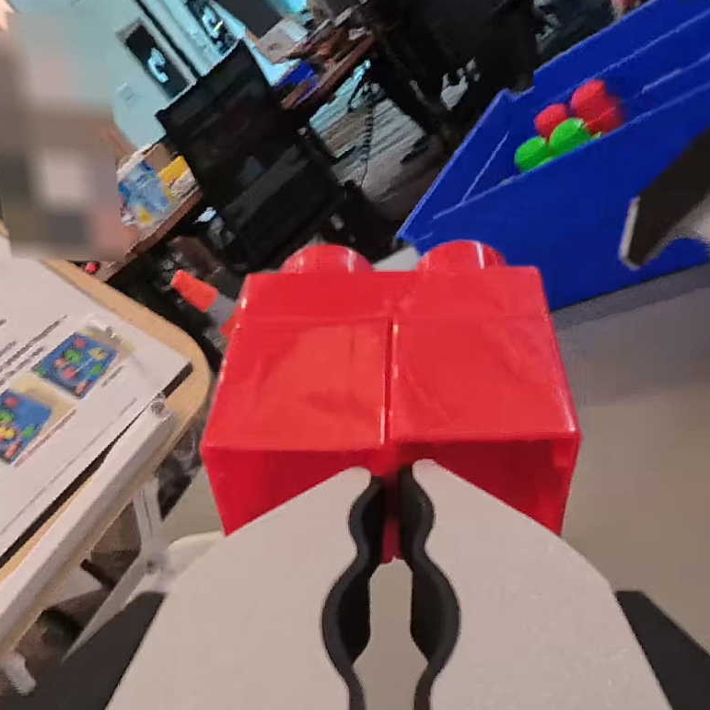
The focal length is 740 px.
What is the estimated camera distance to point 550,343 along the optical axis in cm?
14.1

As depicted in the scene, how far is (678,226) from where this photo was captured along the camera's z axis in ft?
0.789

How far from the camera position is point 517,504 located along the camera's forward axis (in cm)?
13.3

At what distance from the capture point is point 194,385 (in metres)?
0.533

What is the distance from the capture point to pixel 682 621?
0.270 m

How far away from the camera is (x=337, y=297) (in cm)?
15.7

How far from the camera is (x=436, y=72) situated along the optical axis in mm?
4030

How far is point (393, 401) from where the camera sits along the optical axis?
131 millimetres

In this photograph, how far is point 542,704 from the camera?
2.80 inches
